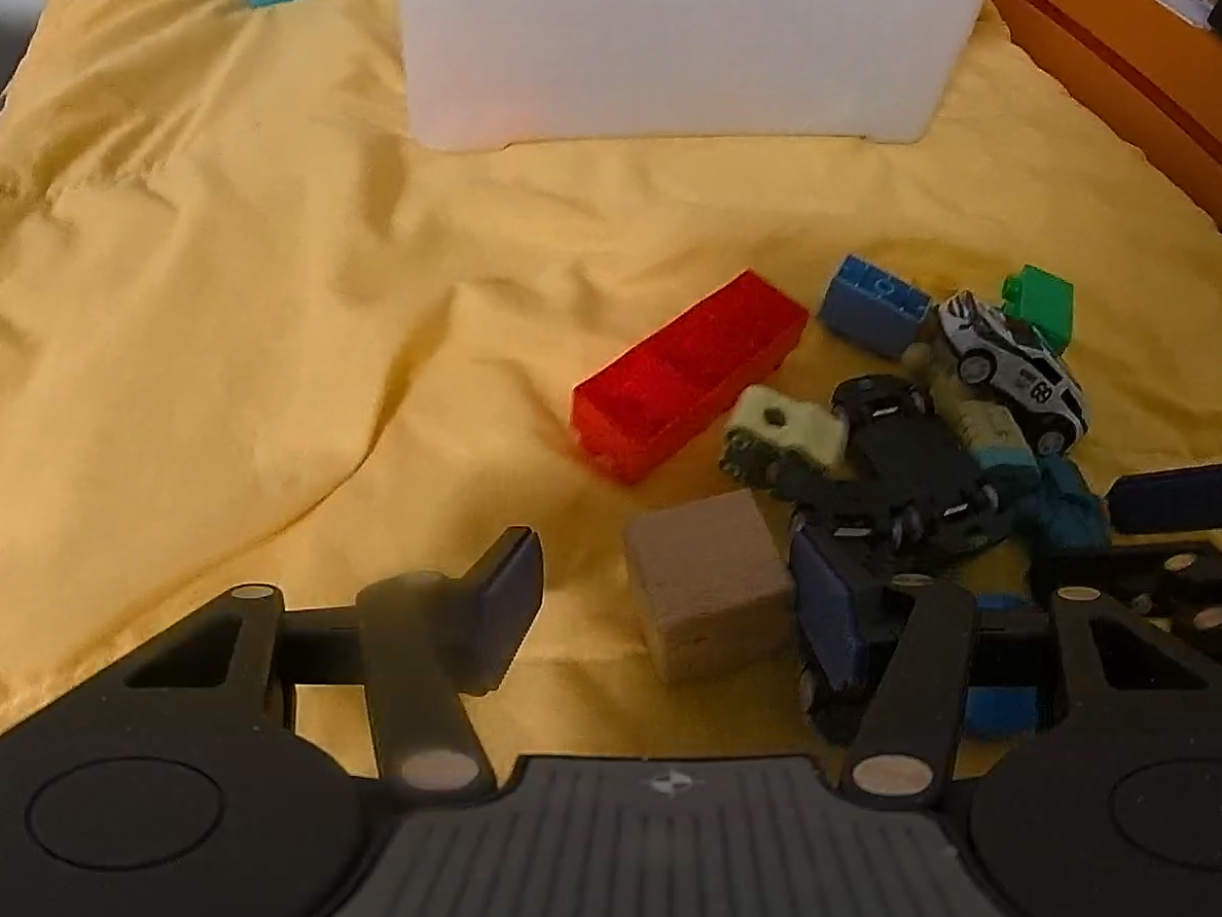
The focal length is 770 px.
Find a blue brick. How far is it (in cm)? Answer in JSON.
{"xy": [873, 304], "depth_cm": 22.7}
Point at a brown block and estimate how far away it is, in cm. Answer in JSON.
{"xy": [706, 586], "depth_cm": 14.9}
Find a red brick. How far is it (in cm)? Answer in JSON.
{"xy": [689, 374], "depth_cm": 19.6}
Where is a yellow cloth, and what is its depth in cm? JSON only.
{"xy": [202, 256], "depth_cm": 21.5}
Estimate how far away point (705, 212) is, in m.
0.267
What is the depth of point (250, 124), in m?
0.266
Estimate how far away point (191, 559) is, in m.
0.154
